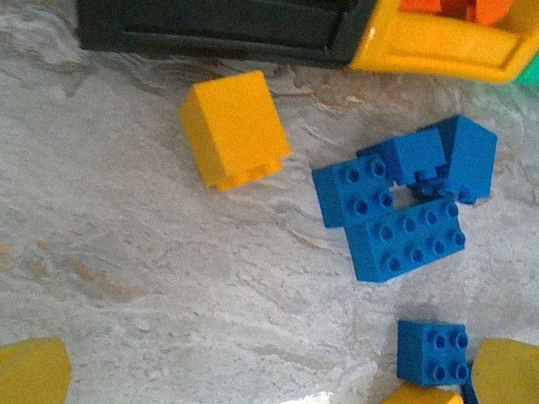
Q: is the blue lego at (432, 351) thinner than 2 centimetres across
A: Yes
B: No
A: B
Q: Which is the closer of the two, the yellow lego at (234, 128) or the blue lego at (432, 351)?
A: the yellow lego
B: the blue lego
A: A
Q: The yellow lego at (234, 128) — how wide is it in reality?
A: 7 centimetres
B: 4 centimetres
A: B
